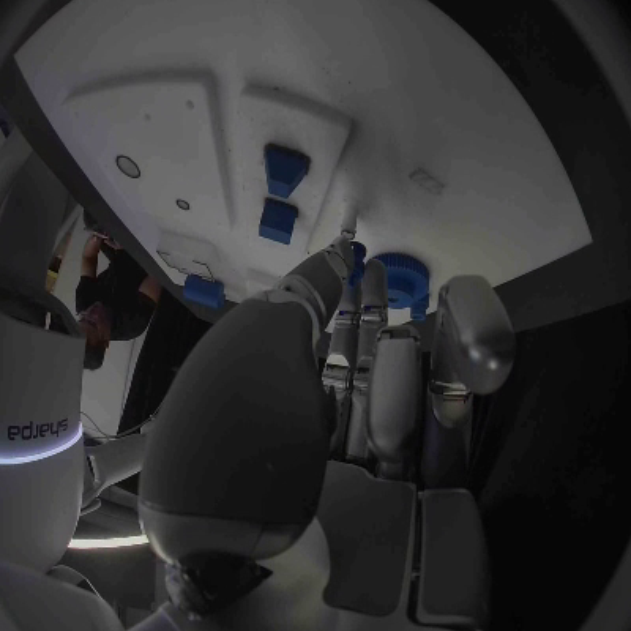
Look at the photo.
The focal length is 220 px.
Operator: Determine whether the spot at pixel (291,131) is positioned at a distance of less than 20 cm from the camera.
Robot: yep
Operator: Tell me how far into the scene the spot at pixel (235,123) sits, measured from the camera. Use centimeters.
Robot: about 9.7 cm
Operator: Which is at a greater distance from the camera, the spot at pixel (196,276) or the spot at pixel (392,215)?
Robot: the spot at pixel (196,276)
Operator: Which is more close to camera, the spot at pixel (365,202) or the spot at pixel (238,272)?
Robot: the spot at pixel (365,202)
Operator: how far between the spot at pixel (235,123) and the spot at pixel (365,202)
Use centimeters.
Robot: about 8.6 cm
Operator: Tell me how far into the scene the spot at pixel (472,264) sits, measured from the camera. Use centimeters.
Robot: about 14.3 cm
